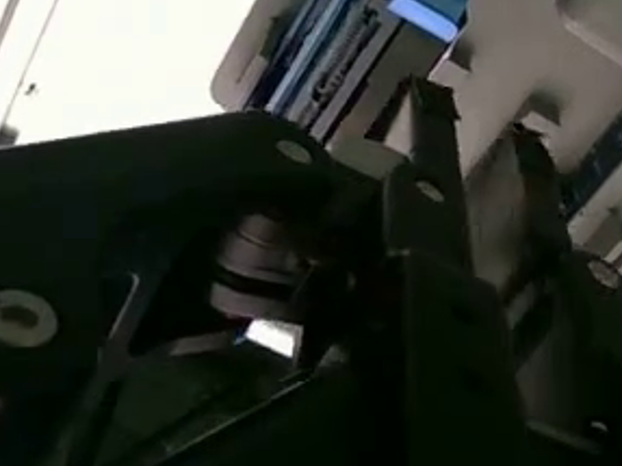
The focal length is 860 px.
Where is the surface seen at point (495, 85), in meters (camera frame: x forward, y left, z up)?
(0.356, -0.078, 0.062)

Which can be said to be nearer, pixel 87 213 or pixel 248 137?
pixel 87 213

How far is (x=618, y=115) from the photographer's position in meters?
0.357

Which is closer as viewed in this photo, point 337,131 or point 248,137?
point 248,137

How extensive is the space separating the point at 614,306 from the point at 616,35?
110 millimetres

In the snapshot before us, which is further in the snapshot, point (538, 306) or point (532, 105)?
point (532, 105)

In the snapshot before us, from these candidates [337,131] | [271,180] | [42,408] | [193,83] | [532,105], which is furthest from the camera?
[193,83]

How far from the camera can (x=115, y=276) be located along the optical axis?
0.087 m

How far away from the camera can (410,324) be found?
0.283ft

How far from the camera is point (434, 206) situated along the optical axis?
115 mm

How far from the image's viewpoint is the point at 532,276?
12.2 cm

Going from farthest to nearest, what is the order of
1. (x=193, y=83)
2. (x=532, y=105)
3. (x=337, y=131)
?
(x=193, y=83), (x=532, y=105), (x=337, y=131)

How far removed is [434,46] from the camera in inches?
7.74

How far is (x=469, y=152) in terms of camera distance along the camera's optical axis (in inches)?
14.69

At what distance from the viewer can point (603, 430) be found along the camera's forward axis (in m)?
0.094

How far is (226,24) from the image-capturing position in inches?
14.39

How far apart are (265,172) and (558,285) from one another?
44 millimetres

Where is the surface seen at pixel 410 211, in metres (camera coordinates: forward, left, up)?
(0.112, -0.013, 0.003)

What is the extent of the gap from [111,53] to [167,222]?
0.988ft

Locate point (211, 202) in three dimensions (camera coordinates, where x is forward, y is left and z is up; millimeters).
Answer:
(100, 11, 4)

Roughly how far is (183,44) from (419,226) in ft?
0.929

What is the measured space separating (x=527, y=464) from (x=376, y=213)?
0.045 m
